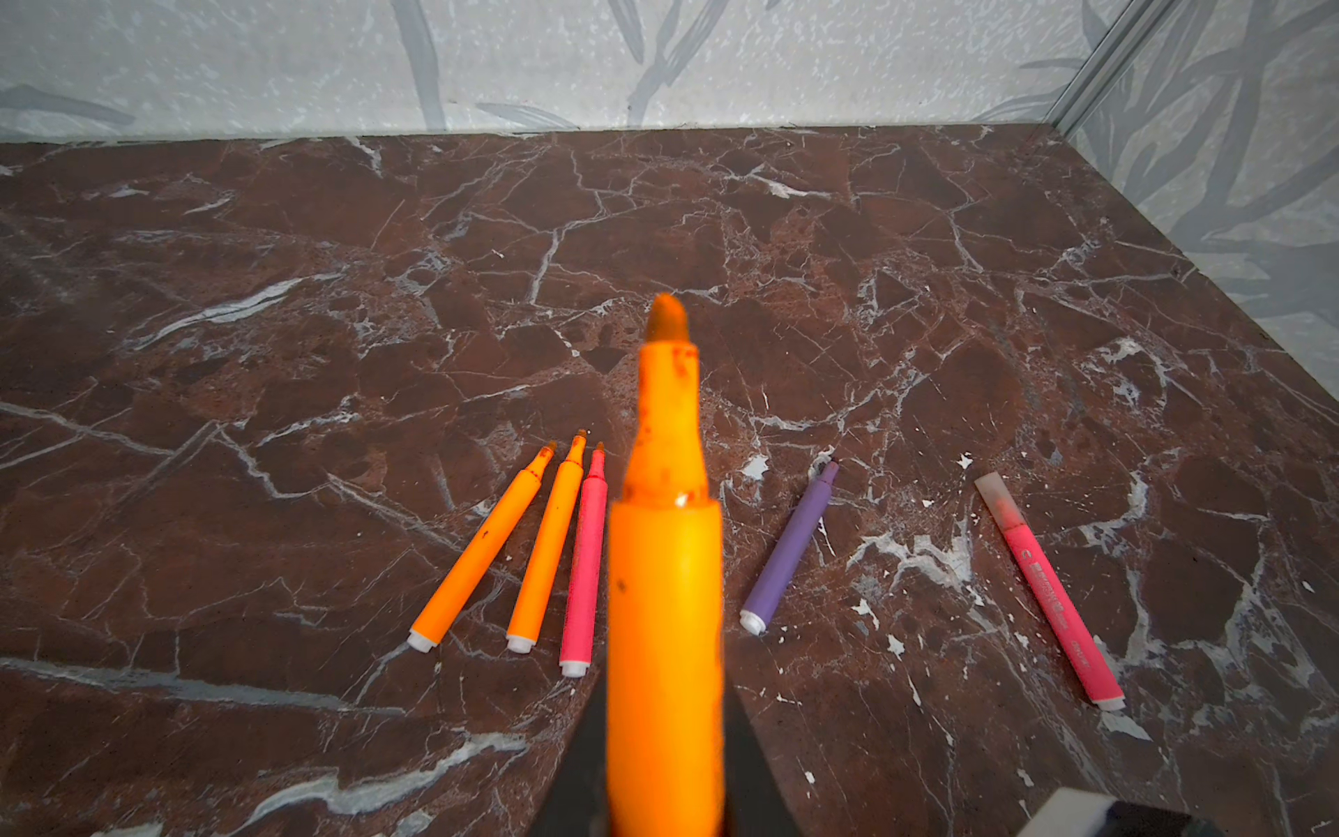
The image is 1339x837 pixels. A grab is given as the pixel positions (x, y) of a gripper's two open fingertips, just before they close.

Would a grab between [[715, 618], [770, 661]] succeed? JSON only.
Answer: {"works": false, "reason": "slips"}

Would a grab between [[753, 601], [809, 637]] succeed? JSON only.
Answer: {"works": false, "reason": "finger_hits_object"}

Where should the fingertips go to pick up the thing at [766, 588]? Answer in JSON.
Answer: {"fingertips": [[766, 523], [818, 560]]}

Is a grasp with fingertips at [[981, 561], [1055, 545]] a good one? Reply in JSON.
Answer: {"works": true}

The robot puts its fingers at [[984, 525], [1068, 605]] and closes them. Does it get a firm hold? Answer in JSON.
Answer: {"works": false, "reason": "slips"}

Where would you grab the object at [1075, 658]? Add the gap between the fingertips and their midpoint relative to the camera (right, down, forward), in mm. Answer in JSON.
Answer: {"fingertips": [[988, 578], [1059, 550]], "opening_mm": 61, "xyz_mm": [229, 89, 302]}

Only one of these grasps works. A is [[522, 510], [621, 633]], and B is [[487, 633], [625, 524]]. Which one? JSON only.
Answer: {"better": "B", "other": "blocked"}

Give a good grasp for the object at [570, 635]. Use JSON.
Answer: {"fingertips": [[522, 555], [614, 575]]}

